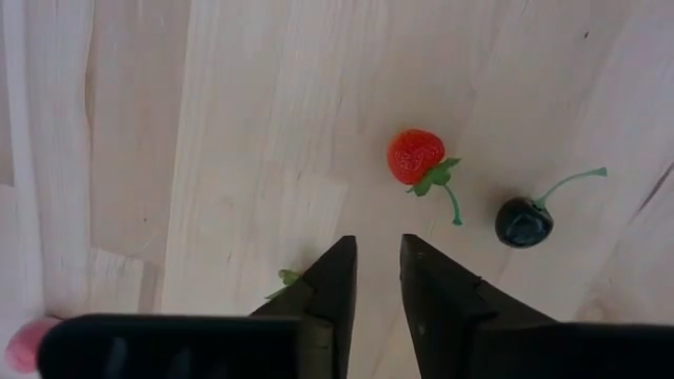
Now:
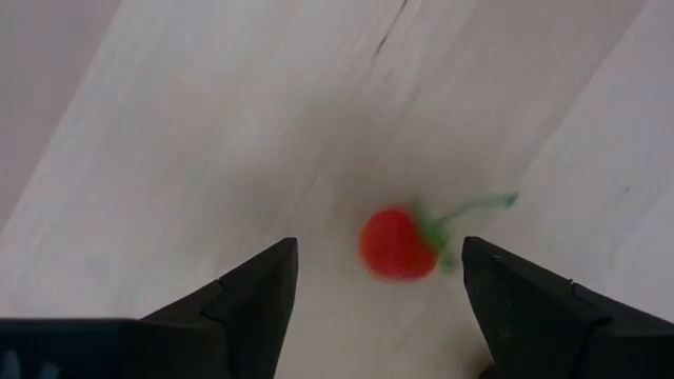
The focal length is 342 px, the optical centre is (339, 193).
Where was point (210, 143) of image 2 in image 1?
[268, 101]
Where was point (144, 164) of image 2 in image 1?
[234, 128]
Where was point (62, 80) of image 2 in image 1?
[173, 91]
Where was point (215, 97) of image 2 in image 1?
[261, 69]
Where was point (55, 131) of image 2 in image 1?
[179, 124]
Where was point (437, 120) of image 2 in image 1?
[414, 29]
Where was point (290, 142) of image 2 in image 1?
[317, 82]
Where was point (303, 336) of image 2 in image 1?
[368, 213]
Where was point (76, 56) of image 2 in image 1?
[175, 74]
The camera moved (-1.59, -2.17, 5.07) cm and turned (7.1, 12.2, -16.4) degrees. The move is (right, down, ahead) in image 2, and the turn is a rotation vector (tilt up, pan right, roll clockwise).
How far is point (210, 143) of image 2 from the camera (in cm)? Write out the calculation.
Match in image 1: (268, 101)
Lens distortion: small
Corrected for the turn = (268, 101) rotated by (-7.1, -12.2, 16.4) degrees = (216, 113)
Disparity in y = 113 - 143 = -30 px
Pixels from centre = 113 - 193 = -80 px
Depth = (focal length * move down - pixels from centre * move ahead) / disparity = (342 * (-2.17) - (-80) * 5.07) / (-30) = (-742.14 - (-405.6)) / (-30) = -336.54 / (-30) = 11.2 cm
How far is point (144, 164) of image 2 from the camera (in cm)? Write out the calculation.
Match in image 1: (234, 128)
Lens distortion: small
Corrected for the turn = (234, 128) rotated by (-7.1, -12.2, 16.4) degrees = (171, 128)
Disparity in y = 128 - 164 = -36 px
Pixels from centre = 128 - 193 = -65 px
Depth = (focal length * move down - pixels from centre * move ahead) / disparity = (342 * (-2.17) - (-65) * 5.07) / (-36) = (-742.14 - (-329.55)) / (-36) = -412.59 / (-36) = 11.5 cm
